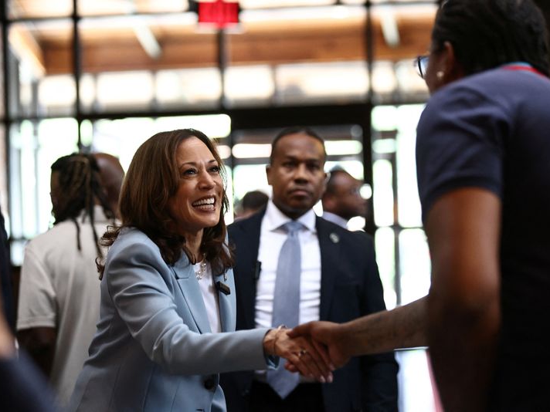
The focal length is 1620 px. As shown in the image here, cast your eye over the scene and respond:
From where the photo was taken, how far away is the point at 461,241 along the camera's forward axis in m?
2.72

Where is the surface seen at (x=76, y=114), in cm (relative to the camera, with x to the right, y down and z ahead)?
(-183, -85, 1499)

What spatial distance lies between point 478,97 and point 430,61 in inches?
19.6

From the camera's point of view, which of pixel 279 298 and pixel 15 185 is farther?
pixel 15 185

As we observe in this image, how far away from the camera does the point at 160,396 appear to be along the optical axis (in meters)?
4.69

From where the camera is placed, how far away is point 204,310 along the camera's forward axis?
505 cm

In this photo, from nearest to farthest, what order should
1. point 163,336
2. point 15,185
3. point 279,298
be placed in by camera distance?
point 163,336
point 279,298
point 15,185

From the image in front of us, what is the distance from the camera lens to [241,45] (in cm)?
1474

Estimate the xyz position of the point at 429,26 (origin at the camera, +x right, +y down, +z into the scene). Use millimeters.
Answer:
(1374, -1601, 14471)

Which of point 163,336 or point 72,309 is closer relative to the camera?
point 163,336

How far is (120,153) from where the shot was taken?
14.5 meters

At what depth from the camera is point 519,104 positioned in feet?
9.59

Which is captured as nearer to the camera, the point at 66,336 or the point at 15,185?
the point at 66,336

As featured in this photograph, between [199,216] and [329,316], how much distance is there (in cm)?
214

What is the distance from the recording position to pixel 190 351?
453 cm

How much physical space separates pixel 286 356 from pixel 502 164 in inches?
77.1

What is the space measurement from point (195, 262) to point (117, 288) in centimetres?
61

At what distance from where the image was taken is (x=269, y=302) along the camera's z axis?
7485 mm

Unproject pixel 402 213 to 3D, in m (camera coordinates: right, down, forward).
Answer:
(1.11, 0.06, 14.24)

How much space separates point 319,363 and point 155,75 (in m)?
10.2

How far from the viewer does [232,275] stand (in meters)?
5.68

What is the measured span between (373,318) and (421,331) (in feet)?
1.06

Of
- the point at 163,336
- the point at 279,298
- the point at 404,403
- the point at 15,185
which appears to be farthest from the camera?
the point at 15,185
